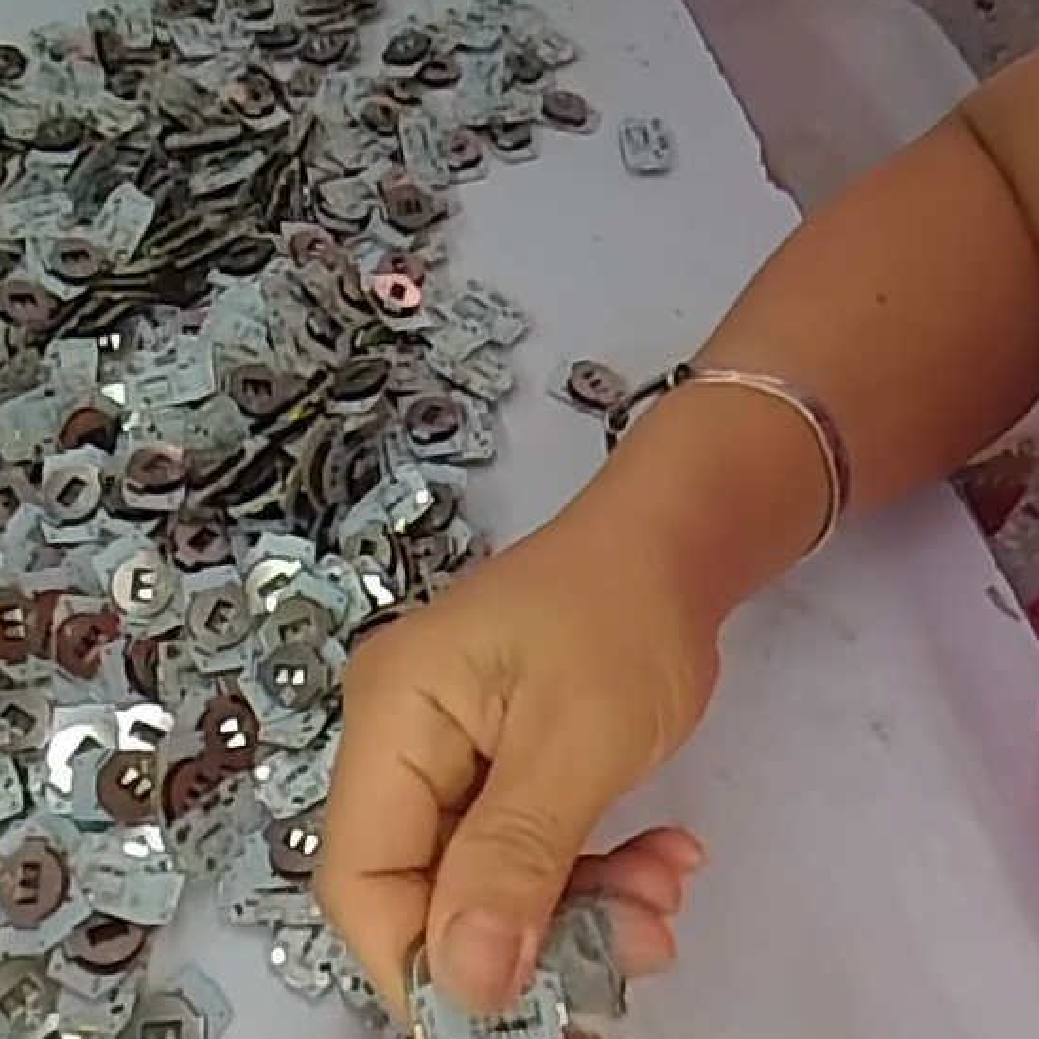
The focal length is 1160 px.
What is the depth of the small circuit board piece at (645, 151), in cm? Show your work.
Edges: (645, 117), (645, 178)
Real size ≈ 2.4 cm
Apparent size = 178 - 117 = 61 px
Distance from the camera = focal length * real size / apparent size = 1160 * 2.4 / 61 = 45.6 cm
